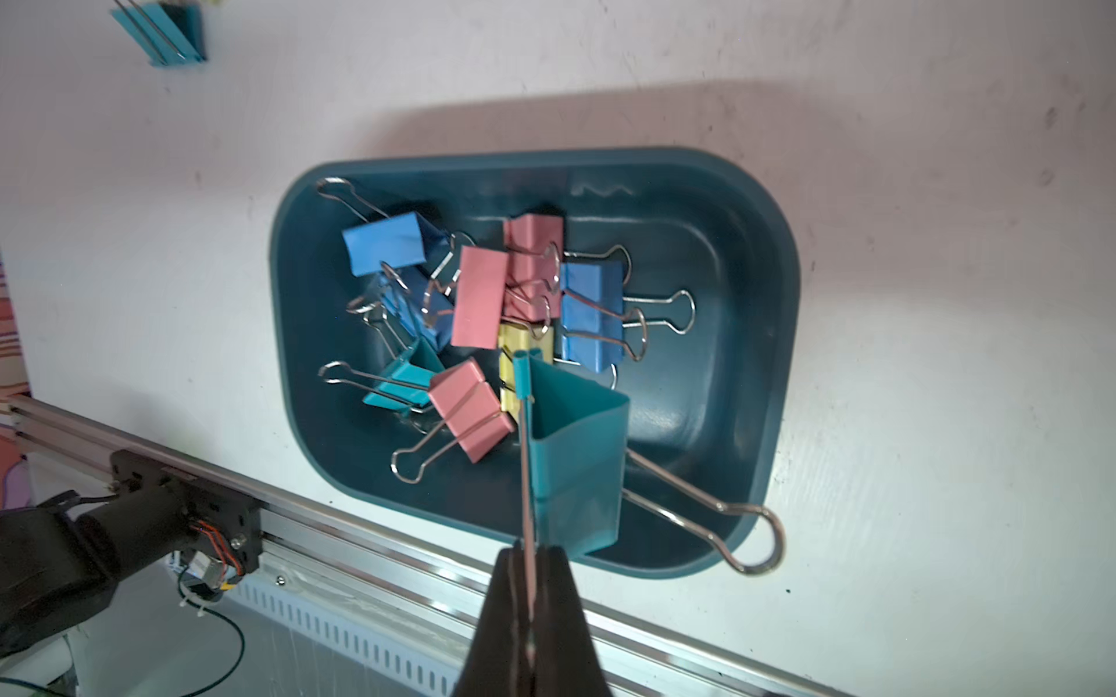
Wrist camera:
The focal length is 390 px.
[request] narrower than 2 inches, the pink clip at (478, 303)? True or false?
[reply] true
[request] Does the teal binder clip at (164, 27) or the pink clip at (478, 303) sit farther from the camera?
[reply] The farther one is the teal binder clip.
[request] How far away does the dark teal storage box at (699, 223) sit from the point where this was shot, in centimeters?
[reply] 19.2 centimeters, roughly.
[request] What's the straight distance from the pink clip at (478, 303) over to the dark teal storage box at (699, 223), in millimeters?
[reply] Close to 120 millimeters.
